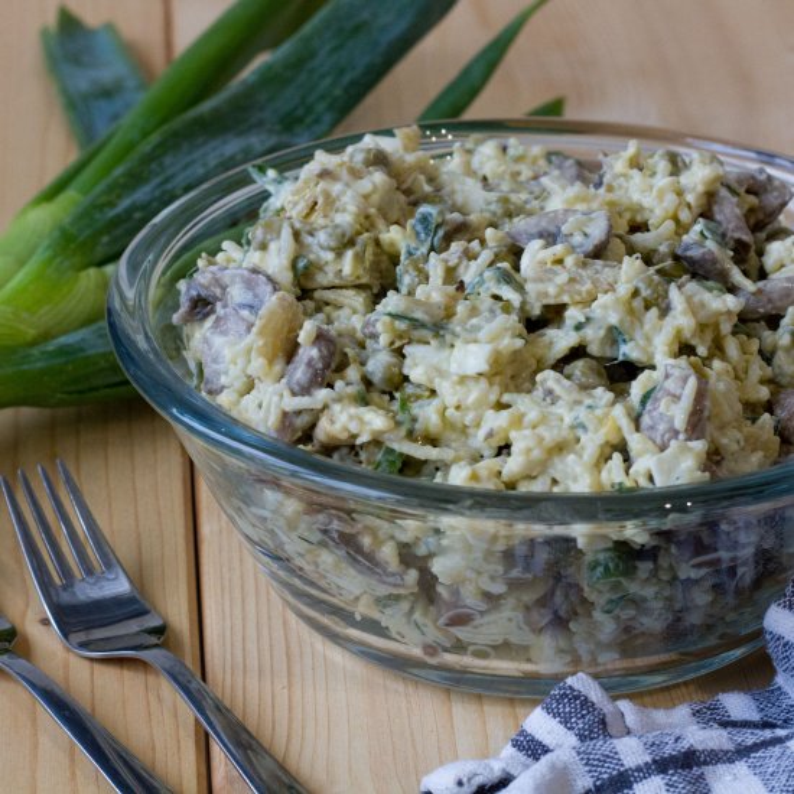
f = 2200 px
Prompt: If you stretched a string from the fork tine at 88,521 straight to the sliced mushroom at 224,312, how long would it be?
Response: ~95 mm

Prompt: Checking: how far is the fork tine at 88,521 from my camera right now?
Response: ~692 mm

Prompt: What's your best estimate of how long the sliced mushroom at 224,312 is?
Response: ~36 mm

